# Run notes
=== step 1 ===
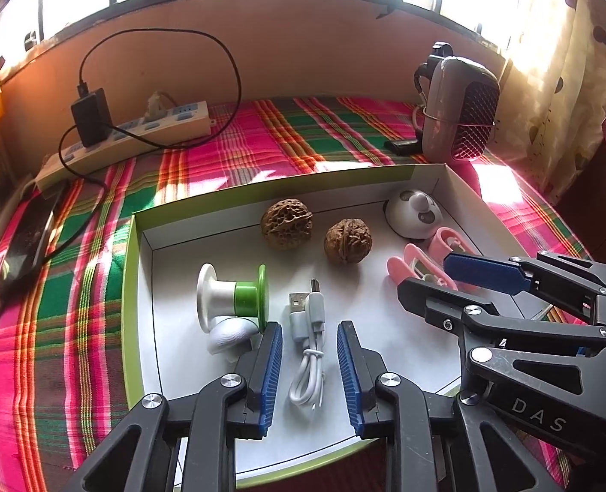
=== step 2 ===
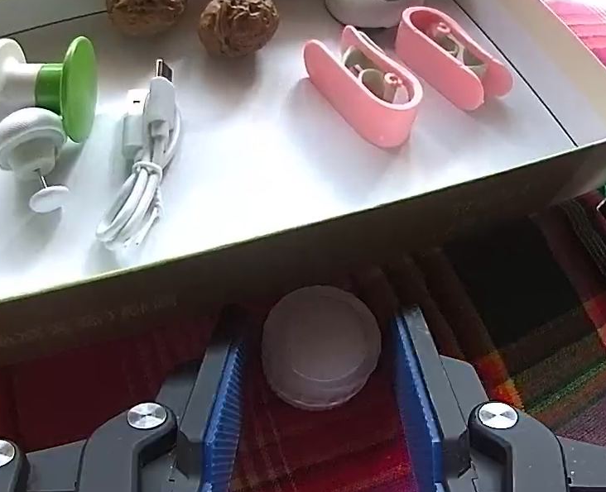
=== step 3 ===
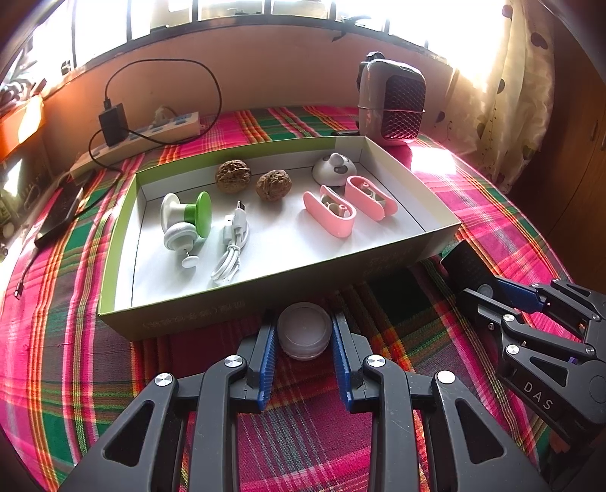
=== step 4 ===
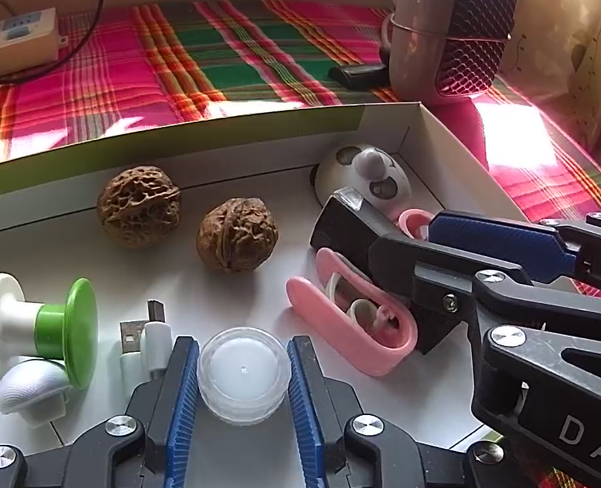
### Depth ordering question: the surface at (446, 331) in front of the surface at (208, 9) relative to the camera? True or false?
true

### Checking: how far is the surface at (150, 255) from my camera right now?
roughly 0.146 m

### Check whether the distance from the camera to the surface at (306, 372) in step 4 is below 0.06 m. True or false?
false

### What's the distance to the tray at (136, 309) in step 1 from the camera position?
roughly 0.109 m

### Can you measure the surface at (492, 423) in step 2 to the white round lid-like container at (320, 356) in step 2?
roughly 0.045 m

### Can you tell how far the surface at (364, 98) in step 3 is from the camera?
roughly 0.246 m

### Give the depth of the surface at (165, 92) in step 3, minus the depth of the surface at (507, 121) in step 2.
0.130 m

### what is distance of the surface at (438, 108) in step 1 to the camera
roughly 0.218 m

